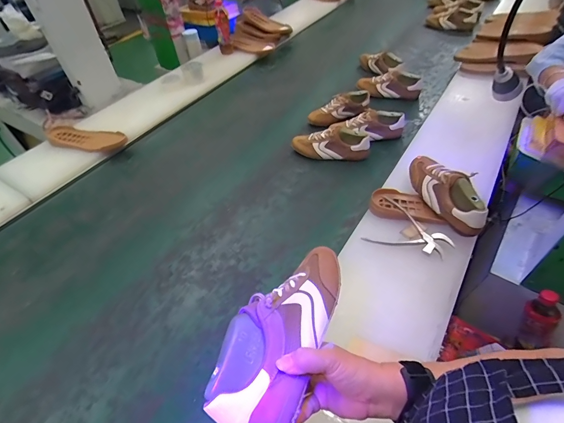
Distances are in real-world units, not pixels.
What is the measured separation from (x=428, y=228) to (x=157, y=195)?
744 millimetres

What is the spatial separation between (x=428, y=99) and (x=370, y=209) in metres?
0.742

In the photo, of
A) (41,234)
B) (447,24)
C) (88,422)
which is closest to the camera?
(88,422)

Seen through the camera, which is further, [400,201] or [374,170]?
[374,170]

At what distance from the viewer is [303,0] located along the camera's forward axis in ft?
7.149

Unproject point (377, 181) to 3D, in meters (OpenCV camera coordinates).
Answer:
(0.295, -0.094, 0.998)

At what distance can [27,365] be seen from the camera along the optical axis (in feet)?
2.168

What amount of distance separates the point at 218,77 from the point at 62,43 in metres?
0.571

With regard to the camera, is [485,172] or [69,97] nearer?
[69,97]

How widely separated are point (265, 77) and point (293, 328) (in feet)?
4.774

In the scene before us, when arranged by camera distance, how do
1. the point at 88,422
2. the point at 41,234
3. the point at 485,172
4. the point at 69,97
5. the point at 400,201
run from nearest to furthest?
the point at 88,422
the point at 400,201
the point at 41,234
the point at 69,97
the point at 485,172

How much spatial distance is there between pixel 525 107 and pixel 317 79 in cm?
87.5

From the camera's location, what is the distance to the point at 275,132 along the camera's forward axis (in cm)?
123.4

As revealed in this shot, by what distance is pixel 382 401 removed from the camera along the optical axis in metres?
0.334

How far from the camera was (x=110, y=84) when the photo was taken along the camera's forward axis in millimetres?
1332

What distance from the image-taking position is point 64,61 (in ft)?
3.919

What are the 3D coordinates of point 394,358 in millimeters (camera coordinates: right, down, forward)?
(206, 268, 589)

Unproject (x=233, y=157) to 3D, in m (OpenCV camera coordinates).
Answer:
(-0.158, -0.176, 1.046)

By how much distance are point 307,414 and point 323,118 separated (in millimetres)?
1036

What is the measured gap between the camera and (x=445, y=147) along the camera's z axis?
1.351m

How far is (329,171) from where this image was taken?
100.9 cm

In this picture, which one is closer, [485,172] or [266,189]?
[266,189]

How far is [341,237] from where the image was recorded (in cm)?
81.2
